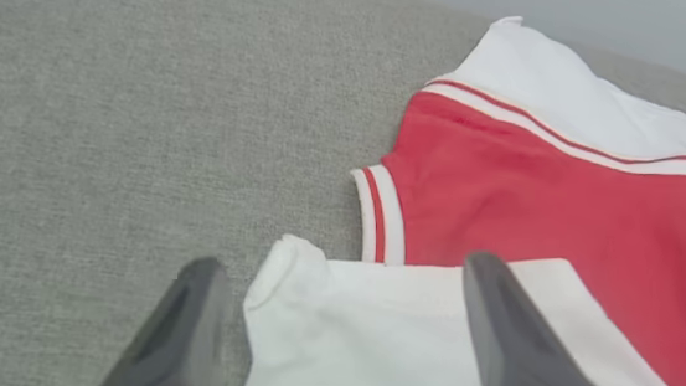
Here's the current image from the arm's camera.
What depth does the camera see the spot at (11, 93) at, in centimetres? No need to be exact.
24 centimetres

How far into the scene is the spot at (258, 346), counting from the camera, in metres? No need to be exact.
0.19 metres

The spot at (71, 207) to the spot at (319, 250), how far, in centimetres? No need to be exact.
9 centimetres

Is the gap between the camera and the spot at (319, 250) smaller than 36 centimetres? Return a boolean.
true

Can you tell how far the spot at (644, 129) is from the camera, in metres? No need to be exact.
0.33 metres

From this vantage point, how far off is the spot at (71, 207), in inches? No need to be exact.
8 inches

